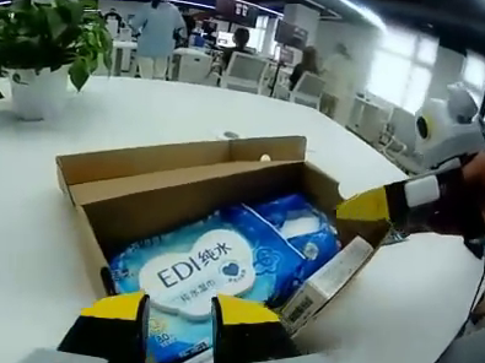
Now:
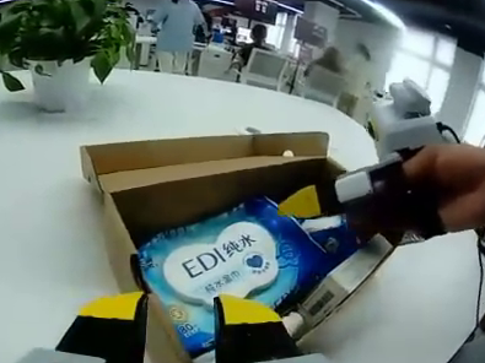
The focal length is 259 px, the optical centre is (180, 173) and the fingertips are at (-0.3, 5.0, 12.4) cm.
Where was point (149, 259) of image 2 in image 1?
[124, 269]
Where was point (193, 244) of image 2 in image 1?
[168, 253]
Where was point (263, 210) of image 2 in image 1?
[239, 217]
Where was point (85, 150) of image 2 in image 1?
[60, 160]
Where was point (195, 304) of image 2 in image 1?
[172, 314]
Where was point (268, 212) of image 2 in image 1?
[244, 219]
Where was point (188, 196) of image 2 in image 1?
[162, 205]
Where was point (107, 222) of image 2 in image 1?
[80, 234]
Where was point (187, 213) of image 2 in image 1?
[161, 223]
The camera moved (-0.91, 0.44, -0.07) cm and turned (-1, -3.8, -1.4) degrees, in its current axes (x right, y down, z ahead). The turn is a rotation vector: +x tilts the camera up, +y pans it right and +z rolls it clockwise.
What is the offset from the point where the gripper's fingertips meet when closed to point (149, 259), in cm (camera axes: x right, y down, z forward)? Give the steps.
Same point in image 1: (124, 269)
Lens distortion: small
With the camera's turn undone = (124, 269) rotated by (1, 3.8, 1.4) degrees = (140, 262)
Disparity in x = 140 - 149 = -9 px, too small to triangulate
Depth by eye ≈ 21.7 cm
Right of the camera ≈ -2.8 cm
Down from the camera ≈ 7.5 cm
Offset = (right, down, depth) - fingertips = (-2.8, 7.5, 21.7) - (-0.3, 5.0, 12.4) = (-2.5, 2.5, 9.3) cm
Would the fingertips close on that exact spot? no
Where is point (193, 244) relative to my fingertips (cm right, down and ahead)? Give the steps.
Same point in image 1: (168, 253)
Lens distortion: small
With the camera's turn undone = (168, 253) rotated by (1, 3.8, 1.4) degrees = (183, 248)
Disparity in x = 183 - 193 = -10 px
Pixels from centre = 183 - 180 = 3 px
Depth = (focal length * move right - pixels from centre * move ahead) / disparity = (259 * (-0.91) - 3 * (-0.07)) / (-10) = (-235.69 - (-0.21)) / (-10) = -235.48 / (-10) = 23.5 cm
Right of the camera = (x - centre x) * depth / focal length = (193 - 180) * 23.5 / 259 = 1.2 cm
Down from the camera = (y - centre y) * depth / focal length = (244 - 173) * 23.5 / 259 = 6.4 cm
Offset = (right, down, depth) - fingertips = (1.2, 6.4, 23.5) - (-0.3, 5.0, 12.4) = (1.5, 1.4, 11.1) cm
Would the fingertips close on that exact spot? no
